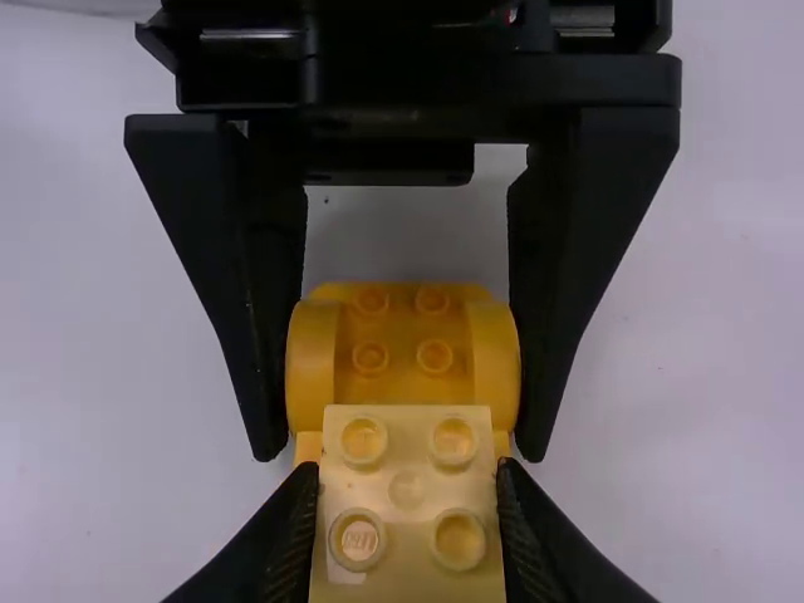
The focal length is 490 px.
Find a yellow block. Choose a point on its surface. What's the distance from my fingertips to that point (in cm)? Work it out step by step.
Where the fingertips would meet: pixel (407, 487), depth ≈ 9.5 cm
Yellow block: pixel (408, 528), depth ≈ 8.4 cm
Ahead = object depth - fingertip depth = 8.4 - 9.5 = -1.1 cm
Right of the fingertips ≈ 0.0 cm
Down from the fingertips ≈ 0.3 cm
Total distance = sqrt(ahead^2 + right^2 + down^2) = sqrt((-1.1)^2 + 0.0^2 + 0.3^2) = 1.1 cm
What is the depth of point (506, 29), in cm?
8.7
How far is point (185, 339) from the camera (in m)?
0.153
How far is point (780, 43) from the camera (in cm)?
22.0
